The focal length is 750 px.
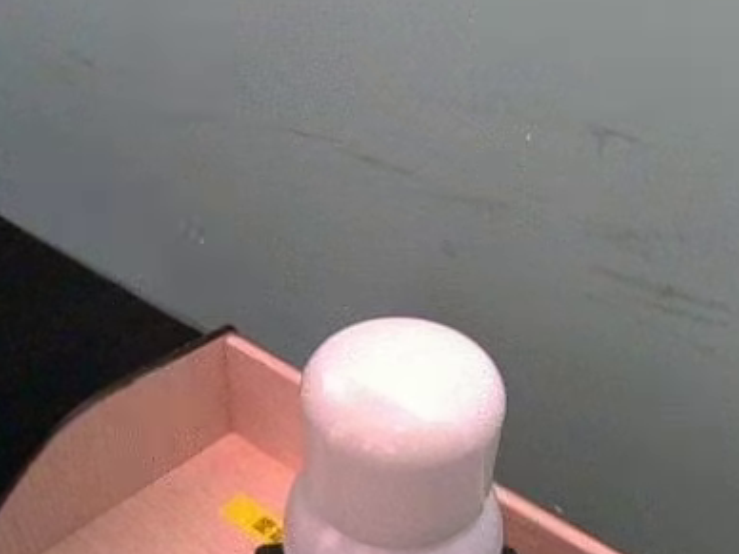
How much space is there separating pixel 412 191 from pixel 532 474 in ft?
0.549

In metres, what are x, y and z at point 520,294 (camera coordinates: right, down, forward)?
(0.073, 0.009, 0.368)

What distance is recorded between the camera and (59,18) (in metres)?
0.539

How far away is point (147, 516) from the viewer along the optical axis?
300 mm

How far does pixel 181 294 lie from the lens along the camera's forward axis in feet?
1.885

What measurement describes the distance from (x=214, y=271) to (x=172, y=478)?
9.14 inches

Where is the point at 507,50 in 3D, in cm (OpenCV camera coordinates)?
(5.8, -9.5, 32.6)

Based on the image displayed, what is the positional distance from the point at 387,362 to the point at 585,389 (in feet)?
0.892

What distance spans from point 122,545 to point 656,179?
25.7 centimetres

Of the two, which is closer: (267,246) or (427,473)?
(427,473)

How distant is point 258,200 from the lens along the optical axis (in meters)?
0.471

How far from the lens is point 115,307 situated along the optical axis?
59.7 cm

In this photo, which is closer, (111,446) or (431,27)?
(111,446)

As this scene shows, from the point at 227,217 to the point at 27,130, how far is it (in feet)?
0.841

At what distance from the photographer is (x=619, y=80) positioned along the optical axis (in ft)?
0.985

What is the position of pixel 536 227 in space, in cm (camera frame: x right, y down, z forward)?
(7.6, -2.2, 34.9)

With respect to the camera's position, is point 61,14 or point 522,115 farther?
point 61,14

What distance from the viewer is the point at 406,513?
0.369 ft

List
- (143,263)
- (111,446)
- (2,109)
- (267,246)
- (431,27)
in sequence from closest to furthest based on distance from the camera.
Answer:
(111,446) < (431,27) < (267,246) < (143,263) < (2,109)

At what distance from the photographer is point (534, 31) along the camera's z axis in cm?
31.6

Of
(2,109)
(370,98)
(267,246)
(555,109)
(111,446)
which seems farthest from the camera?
(2,109)

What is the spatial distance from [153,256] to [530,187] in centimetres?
33.8

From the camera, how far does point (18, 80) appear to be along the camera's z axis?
0.615 meters
